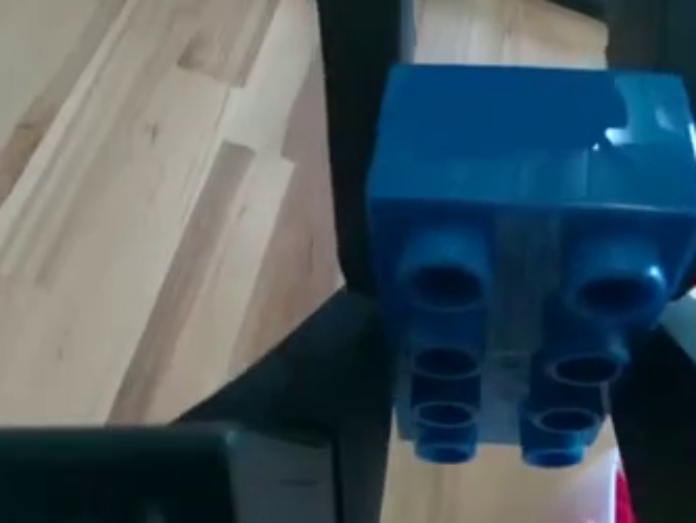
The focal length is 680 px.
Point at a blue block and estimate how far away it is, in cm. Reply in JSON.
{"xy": [542, 201], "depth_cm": 6.6}
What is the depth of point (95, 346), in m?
0.32
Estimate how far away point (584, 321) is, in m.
0.08
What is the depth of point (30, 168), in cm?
35.4
